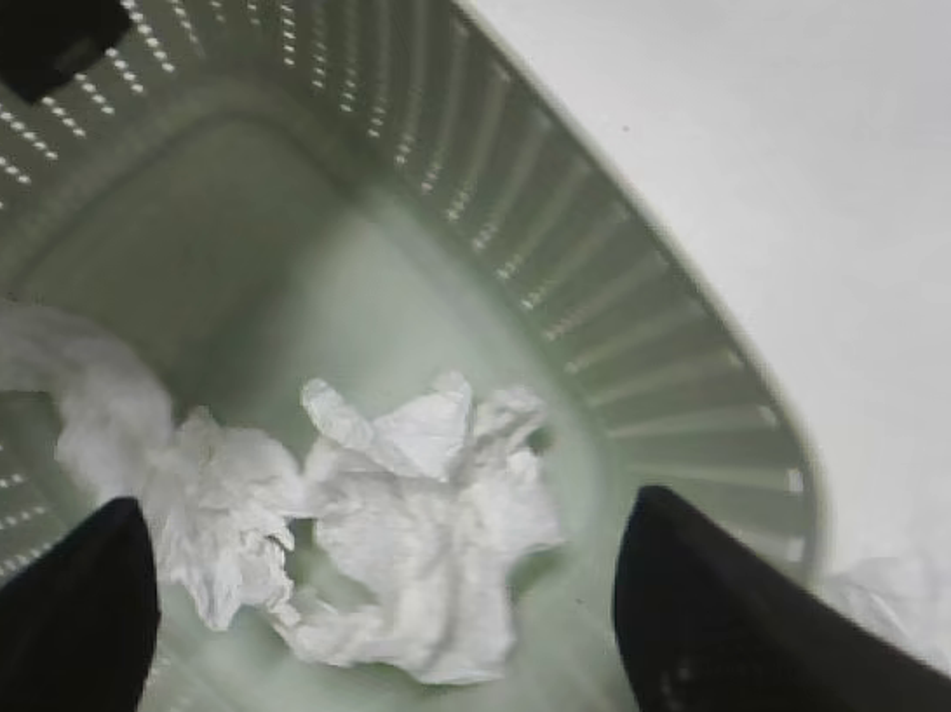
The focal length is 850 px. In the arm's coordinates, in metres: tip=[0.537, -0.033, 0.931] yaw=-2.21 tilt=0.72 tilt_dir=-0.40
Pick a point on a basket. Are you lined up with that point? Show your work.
Basket: at (655, 366)
Where the gripper would land if lowered vertically: (475, 594)
Offset right in the image ≈ 0.055 m
Offset up in the image ≈ 0.065 m
Image right, in the arm's axes = (cos(yaw), sin(yaw)) = (cos(-2.21), sin(-2.21)) = (-0.597, -0.803)
Image up, in the arm's axes = (-sin(yaw), cos(yaw)) = (0.803, -0.597)
Move = offset right * image right + offset up * image up = 0.055 * (-0.597, -0.803) + 0.065 * (0.803, -0.597) = (0.019, -0.083) m
Target = tip + move = (0.537, -0.033) + (0.019, -0.083) = (0.556, -0.116) m
Distance to move = sqrt(0.019^2 + (-0.083)^2) = 0.085 m
Lined up (within 0.02 m)? 0.085 >= 0.02, so no
